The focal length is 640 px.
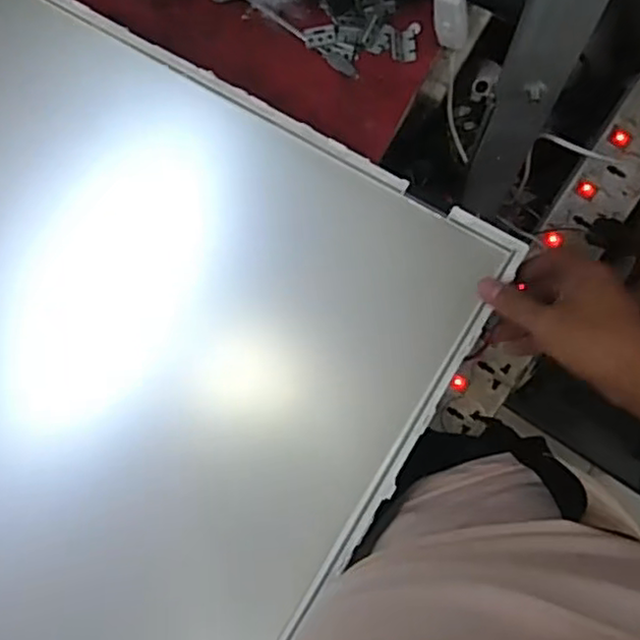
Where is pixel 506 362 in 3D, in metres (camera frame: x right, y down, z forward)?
(0.179, 0.039, 0.640)

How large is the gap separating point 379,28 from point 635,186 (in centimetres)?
28.4

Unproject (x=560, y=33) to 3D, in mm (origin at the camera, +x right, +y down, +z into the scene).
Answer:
(147, -178, 391)

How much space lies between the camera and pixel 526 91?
443 millimetres

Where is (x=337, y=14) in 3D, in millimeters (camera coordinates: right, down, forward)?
(13, -249, 505)

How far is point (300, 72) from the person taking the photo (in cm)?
51.5

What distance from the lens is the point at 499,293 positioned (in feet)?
1.48

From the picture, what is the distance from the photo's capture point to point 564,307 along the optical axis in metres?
0.43

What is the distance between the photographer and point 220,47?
1.678 feet

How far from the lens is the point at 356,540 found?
0.50 metres

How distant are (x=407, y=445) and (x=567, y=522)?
117 millimetres

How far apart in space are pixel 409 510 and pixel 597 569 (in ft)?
0.57

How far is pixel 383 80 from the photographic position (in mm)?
517

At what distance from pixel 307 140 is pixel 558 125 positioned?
0.923 feet

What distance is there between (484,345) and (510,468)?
0.15 metres

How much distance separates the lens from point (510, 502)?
19.14 inches

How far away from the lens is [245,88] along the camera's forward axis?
51.0 cm
